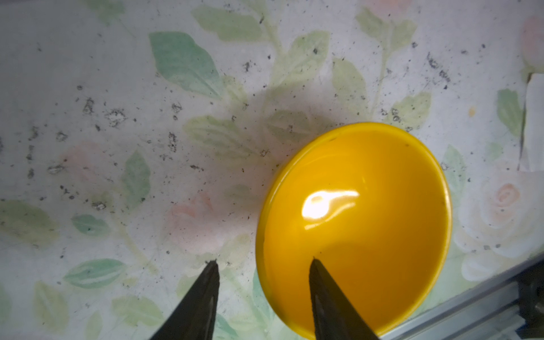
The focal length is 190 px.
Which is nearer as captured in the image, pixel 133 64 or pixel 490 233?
pixel 133 64

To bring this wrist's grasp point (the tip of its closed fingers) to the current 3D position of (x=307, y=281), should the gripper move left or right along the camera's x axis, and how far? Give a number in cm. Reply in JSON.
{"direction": "right", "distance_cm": 2.8}

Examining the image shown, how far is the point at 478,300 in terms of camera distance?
0.20 meters

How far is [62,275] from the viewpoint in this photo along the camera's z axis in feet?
0.42

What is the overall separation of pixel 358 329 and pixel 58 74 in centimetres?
19.0

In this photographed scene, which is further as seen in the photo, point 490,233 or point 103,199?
point 490,233

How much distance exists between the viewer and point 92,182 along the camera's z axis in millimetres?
125

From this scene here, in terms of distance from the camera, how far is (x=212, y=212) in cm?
14.1

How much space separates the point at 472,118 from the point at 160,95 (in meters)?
0.26

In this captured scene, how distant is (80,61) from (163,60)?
1.87 inches

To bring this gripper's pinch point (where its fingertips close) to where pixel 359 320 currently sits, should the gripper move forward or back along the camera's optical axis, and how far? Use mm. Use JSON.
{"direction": "back", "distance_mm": 33}

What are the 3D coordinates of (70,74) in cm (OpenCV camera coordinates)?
(-11.9, -5.1, 11.6)

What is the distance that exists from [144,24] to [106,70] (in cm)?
3.6

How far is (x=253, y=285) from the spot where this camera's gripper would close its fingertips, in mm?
73

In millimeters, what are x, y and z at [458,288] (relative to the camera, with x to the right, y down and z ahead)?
(197, 119, 195)

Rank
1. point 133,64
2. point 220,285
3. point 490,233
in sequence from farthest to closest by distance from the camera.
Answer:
point 490,233 → point 220,285 → point 133,64

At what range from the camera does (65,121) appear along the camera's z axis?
11.8cm

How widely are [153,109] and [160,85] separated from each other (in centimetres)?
1.6

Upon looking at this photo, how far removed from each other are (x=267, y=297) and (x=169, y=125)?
0.11 m

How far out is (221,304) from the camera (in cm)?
15.1

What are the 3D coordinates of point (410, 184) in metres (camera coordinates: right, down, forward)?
(0.087, 0.012, 0.114)

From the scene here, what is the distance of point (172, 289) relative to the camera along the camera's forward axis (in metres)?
0.14

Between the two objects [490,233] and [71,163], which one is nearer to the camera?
[71,163]

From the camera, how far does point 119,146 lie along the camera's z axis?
0.412 ft

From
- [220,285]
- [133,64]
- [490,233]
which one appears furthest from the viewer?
[490,233]

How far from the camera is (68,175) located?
122 mm

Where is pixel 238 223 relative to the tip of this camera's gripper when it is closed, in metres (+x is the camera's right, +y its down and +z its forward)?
(-0.020, -0.009, 0.052)
